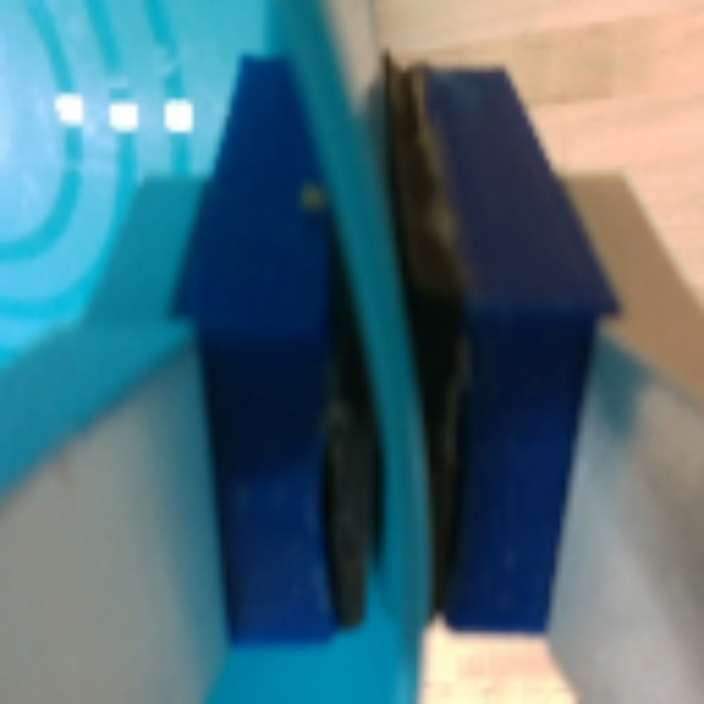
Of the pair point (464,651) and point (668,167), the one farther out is point (464,651).
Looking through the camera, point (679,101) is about 17.1 in away.
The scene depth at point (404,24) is 17.0 in.
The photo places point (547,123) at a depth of 17.7 in.
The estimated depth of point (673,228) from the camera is 18.4 in.
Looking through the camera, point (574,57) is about 16.9 in away.
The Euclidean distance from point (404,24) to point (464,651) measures 17.8 in.
